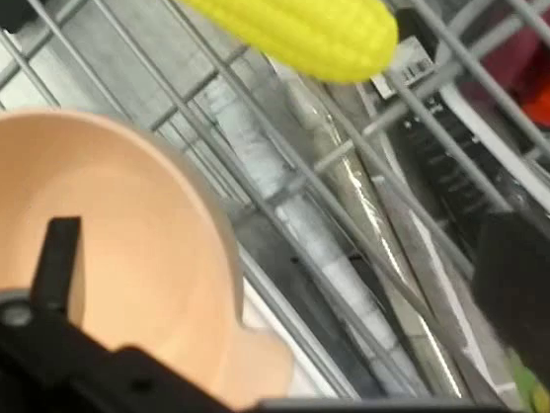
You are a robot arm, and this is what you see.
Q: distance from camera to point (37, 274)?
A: 12.5 cm from the camera.
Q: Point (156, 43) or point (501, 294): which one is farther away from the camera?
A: I think point (156, 43).
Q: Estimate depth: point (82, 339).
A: Approximately 10.4 cm.
